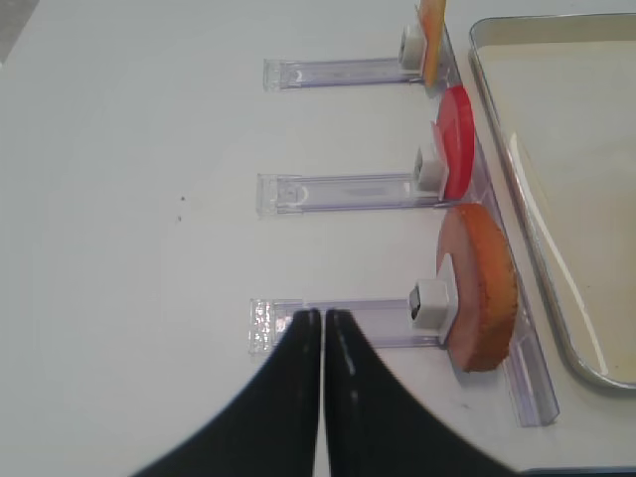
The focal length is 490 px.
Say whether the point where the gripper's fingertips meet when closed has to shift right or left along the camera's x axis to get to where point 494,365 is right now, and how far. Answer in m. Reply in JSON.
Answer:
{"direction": "right", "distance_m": 0.092}

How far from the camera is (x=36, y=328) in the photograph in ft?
1.062

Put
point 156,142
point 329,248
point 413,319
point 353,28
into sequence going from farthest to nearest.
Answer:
point 353,28
point 156,142
point 329,248
point 413,319

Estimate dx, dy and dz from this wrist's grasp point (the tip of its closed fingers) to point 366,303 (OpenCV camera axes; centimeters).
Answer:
(3.0, 3.0, 19.9)

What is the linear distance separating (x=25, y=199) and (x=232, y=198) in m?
0.165

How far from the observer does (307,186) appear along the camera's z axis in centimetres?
38.2

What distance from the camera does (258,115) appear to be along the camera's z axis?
43.4 cm

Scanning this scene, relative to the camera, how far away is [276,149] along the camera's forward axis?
1.342 ft

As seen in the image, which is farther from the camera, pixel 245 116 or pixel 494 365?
pixel 245 116

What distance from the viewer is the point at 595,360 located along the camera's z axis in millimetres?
293

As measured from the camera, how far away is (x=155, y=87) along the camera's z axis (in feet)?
1.516

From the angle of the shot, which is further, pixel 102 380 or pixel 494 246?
pixel 102 380

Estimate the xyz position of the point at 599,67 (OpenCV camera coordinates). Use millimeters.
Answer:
(251, -133, 440)

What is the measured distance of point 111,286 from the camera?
13.33 inches

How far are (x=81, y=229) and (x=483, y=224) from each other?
0.288 metres

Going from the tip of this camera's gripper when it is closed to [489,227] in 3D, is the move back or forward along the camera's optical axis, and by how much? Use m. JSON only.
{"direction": "forward", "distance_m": 0.132}

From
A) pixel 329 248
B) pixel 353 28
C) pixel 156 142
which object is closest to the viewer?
pixel 329 248

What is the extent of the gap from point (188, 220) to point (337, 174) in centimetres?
12.1

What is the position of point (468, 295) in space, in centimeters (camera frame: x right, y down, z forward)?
(7.8, 4.1, 25.4)

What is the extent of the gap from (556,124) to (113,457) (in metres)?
0.395

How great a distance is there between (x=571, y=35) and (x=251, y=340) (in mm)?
403

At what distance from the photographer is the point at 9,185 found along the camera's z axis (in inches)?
15.67

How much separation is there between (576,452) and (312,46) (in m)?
0.402

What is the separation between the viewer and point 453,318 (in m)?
0.273

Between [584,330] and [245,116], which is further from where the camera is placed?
[245,116]

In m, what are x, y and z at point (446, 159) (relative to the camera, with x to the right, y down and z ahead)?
(0.089, -0.039, 0.339)

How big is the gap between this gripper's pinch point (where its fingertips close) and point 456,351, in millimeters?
181
